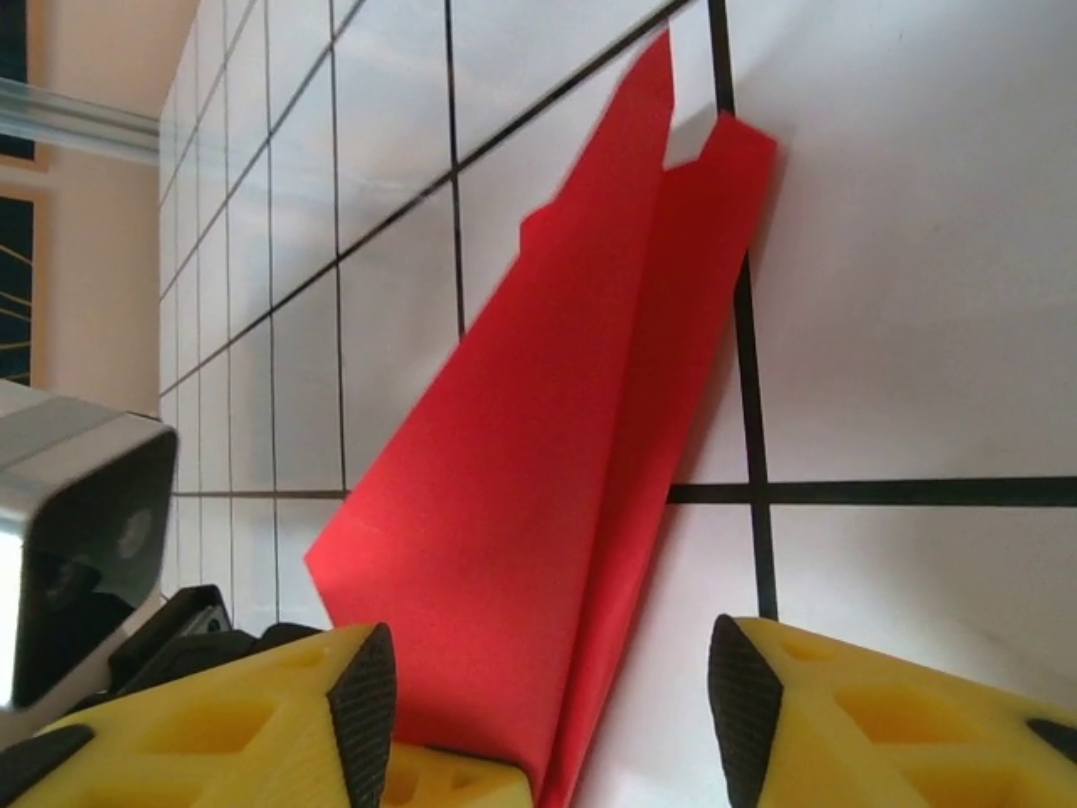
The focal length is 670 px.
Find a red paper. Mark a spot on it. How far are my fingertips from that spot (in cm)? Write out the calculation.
Where the fingertips would meet: pixel (552, 656), depth ≈ 9.3 cm
Red paper: pixel (495, 534), depth ≈ 13.9 cm
Forward = object depth - fingertip depth = 13.9 - 9.3 = 4.6 cm
Right of the fingertips ≈ -1.1 cm
Down from the fingertips ≈ -0.9 cm
Distance = √(forward² + right² + down²) = √(4.6² + (-1.1)² + (-0.9)²) = 4.8 cm
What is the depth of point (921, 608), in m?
0.097
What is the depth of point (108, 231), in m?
0.725
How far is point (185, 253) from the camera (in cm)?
57.1
